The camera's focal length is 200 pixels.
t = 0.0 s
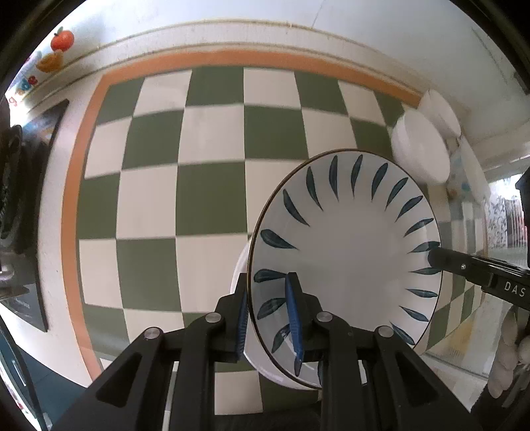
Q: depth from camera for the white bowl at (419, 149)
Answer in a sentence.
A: The camera's distance to the white bowl at (419, 149) comes out to 20.2 cm.
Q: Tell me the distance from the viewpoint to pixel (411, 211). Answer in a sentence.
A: The estimated depth of pixel (411, 211) from the camera is 14.4 cm.
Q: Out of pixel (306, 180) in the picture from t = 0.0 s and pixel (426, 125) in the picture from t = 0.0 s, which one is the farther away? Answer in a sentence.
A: Between pixel (306, 180) in the picture from t = 0.0 s and pixel (426, 125) in the picture from t = 0.0 s, the object deeper in the scene is pixel (426, 125) in the picture from t = 0.0 s.
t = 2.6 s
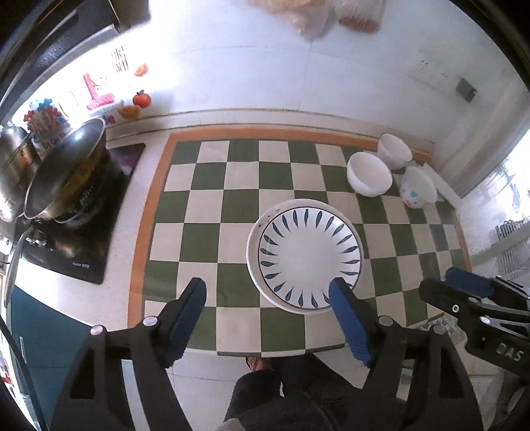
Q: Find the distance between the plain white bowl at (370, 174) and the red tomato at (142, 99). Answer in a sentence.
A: The straight-line distance between the plain white bowl at (370, 174) and the red tomato at (142, 99) is 65.3 cm.
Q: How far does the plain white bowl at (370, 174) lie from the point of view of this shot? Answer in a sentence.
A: From the lens, the plain white bowl at (370, 174) is about 44.7 cm away.
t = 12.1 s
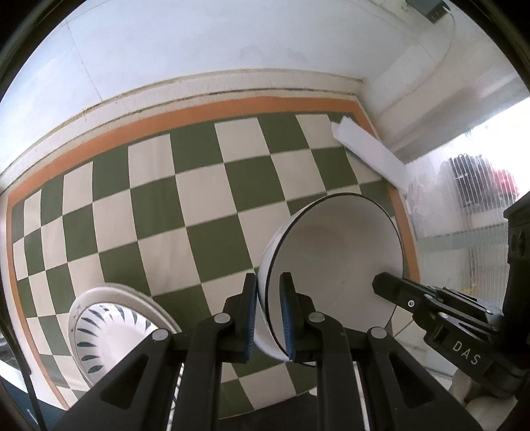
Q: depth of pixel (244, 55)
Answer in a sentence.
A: The estimated depth of pixel (244, 55) from the camera is 25.2 cm.
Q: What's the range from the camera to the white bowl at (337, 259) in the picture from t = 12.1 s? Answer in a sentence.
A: The white bowl at (337, 259) in the picture from t = 12.1 s is at a depth of 14.6 cm.
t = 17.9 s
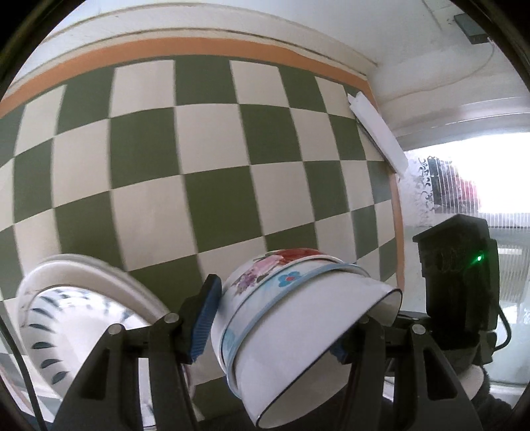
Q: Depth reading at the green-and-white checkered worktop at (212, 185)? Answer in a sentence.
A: From the viewpoint of this photo, the green-and-white checkered worktop at (212, 185) is 20.1 cm away.
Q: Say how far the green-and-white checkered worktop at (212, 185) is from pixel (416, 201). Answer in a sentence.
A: In the real scene, the green-and-white checkered worktop at (212, 185) and pixel (416, 201) are separated by 52.9 cm, point to point.
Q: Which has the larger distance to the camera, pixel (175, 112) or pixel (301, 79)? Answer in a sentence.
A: Of pixel (175, 112) and pixel (301, 79), the one farther from the camera is pixel (301, 79).
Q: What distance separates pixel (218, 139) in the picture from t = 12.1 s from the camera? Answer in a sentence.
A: Relative to the camera, pixel (218, 139) in the picture from t = 12.1 s sits at a depth of 30.0 cm.
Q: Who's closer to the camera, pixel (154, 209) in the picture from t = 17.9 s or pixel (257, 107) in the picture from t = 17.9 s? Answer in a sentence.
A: When pixel (154, 209) in the picture from t = 17.9 s and pixel (257, 107) in the picture from t = 17.9 s are compared by distance to the camera, the closer is pixel (154, 209) in the picture from t = 17.9 s.
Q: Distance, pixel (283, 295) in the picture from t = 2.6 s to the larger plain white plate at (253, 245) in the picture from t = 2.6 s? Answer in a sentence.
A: The direct distance between pixel (283, 295) in the picture from t = 2.6 s and the larger plain white plate at (253, 245) in the picture from t = 2.6 s works out to 9.4 cm.
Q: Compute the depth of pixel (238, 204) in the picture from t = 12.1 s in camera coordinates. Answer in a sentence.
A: Measured from the camera, pixel (238, 204) in the picture from t = 12.1 s is 29.0 cm away.
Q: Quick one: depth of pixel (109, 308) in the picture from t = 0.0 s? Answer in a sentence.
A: Pixel (109, 308) in the picture from t = 0.0 s is at a depth of 17.2 cm.
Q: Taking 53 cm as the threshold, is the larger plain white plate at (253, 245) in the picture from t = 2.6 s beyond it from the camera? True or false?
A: False
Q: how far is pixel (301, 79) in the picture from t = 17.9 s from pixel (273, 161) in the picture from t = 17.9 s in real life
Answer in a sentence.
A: Going straight from pixel (273, 161) in the picture from t = 17.9 s to pixel (301, 79) in the picture from t = 17.9 s covers 16.5 cm.
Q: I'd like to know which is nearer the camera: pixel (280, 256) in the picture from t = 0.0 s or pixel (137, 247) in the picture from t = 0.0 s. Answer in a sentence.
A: Comparing how far pixel (280, 256) in the picture from t = 0.0 s and pixel (137, 247) in the picture from t = 0.0 s are from the camera, the nearer is pixel (280, 256) in the picture from t = 0.0 s.
